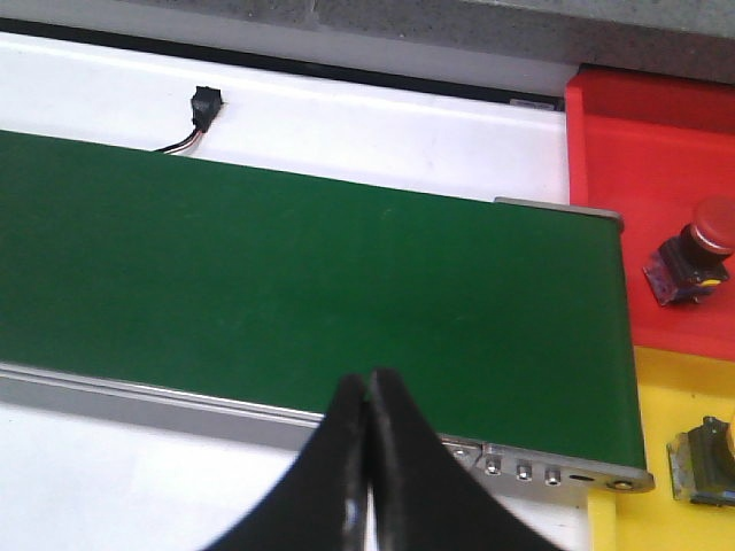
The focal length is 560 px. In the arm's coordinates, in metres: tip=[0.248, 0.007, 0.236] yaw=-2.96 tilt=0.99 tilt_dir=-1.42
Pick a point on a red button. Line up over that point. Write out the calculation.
Red button: pixel (716, 211)
Spot straight below the gripper: below the image
Error right in the image ≈ 0.210 m
Error up in the image ≈ 0.180 m
Image right, in the arm's axes = (cos(yaw), sin(yaw)) = (cos(-2.96), sin(-2.96)) = (-0.984, -0.181)
Image up, in the arm's axes = (-sin(yaw), cos(yaw)) = (0.181, -0.984)
Move = error right × image right + error up × image up = 0.210 × (-0.984, -0.181) + 0.180 × (0.181, -0.984) = (-0.174, -0.215) m
Goal = tip + move = (0.248, 0.007) + (-0.174, -0.215) = (0.074, -0.208) m
Length of the move = √((-0.174)² + (-0.215)²) = 0.277 m
Lined up to begin with (within 0.02 m)? 0.277 ≥ 0.02, so no
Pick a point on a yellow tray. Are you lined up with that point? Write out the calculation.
Yellow tray: pixel (682, 387)
Spot straight below the gripper: below the image
Error right in the image ≈ 0.199 m
Error up in the image ≈ 0.102 m
Image right, in the arm's axes = (cos(yaw), sin(yaw)) = (cos(-2.96), sin(-2.96)) = (-0.984, -0.181)
Image up, in the arm's axes = (-sin(yaw), cos(yaw)) = (0.181, -0.984)
Move = error right × image right + error up × image up = 0.199 × (-0.984, -0.181) + 0.102 × (0.181, -0.984) = (-0.177, -0.136) m
Goal = tip + move = (0.248, 0.007) + (-0.177, -0.136) = (0.071, -0.129) m
Length of the move = √((-0.177)² + (-0.136)²) = 0.223 m
Lined up (within 0.02 m)? 0.223 ≥ 0.02, so no
